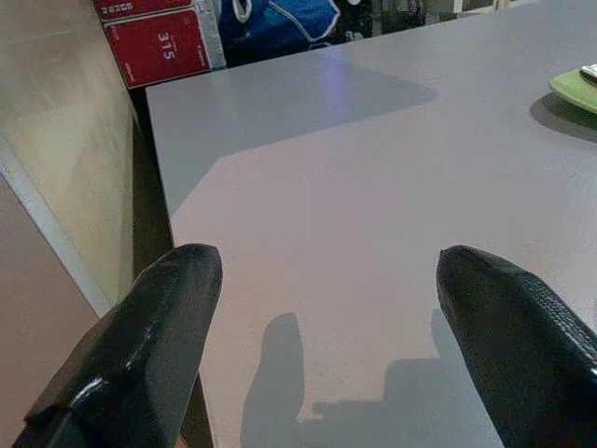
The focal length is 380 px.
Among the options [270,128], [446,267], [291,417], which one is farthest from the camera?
[270,128]

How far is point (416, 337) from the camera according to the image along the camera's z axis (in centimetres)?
16.8

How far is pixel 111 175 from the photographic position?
34.8 cm

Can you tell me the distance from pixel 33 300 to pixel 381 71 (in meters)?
0.481

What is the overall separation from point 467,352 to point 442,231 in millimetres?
145

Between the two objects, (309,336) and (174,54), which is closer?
(309,336)

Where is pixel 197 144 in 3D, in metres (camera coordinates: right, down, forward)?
(-0.113, -0.086, 0.399)

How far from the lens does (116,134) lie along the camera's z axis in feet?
1.430

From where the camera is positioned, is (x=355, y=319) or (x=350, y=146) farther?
(x=350, y=146)

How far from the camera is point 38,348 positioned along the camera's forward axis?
0.648 feet

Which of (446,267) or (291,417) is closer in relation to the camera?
(446,267)

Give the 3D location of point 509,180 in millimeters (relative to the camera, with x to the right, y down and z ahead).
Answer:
(139, -30, 257)

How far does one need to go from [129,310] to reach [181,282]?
0.012m

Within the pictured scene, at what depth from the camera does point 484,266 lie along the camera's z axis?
8.3 centimetres

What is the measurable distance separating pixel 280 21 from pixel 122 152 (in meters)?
0.510

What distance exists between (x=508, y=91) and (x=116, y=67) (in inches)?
23.76

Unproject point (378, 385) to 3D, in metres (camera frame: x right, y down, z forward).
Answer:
(0.030, 0.065, 0.154)

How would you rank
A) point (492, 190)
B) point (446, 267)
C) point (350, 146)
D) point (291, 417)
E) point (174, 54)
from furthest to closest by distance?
1. point (174, 54)
2. point (350, 146)
3. point (492, 190)
4. point (291, 417)
5. point (446, 267)

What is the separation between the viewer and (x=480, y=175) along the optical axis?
10.54 inches

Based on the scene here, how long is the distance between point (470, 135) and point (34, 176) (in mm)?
309

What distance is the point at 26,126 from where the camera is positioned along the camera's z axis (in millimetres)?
199

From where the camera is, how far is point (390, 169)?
0.293 metres

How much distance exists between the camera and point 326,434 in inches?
5.57
